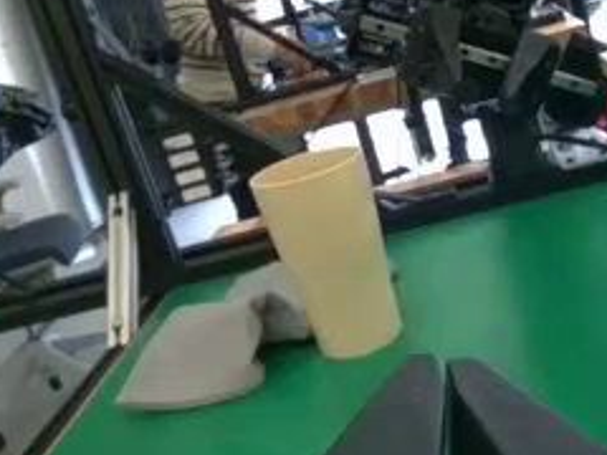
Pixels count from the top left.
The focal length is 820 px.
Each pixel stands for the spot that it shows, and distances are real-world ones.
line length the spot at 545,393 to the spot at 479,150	41.3 cm.
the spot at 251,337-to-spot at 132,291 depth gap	20.2 cm.
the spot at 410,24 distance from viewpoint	56.3 cm.
